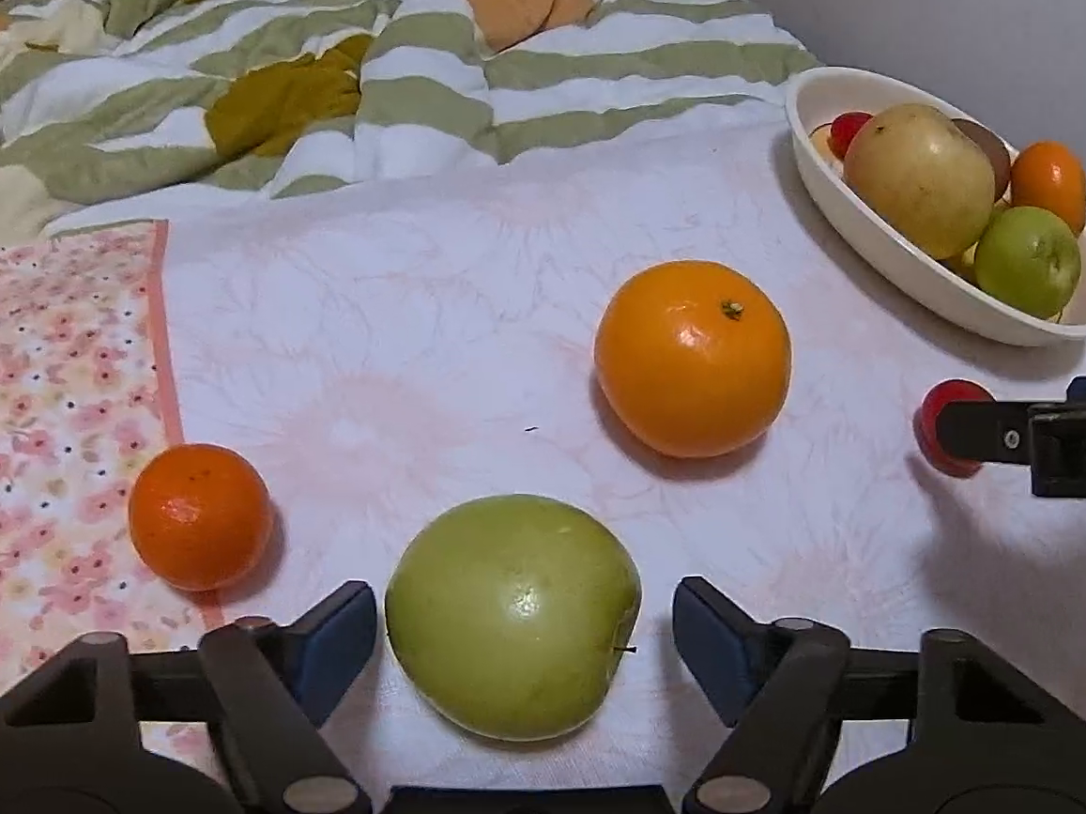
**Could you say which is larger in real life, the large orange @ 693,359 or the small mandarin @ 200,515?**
large orange

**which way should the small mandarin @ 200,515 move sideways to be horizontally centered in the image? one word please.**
right

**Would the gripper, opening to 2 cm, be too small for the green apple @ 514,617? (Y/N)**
Y

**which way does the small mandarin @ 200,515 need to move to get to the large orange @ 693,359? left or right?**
right

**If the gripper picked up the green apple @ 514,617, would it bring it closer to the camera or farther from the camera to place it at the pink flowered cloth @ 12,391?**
farther

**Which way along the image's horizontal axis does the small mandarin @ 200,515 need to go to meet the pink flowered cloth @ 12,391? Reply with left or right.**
left

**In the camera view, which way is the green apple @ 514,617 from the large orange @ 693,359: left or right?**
left

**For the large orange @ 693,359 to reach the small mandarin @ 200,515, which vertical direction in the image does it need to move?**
down

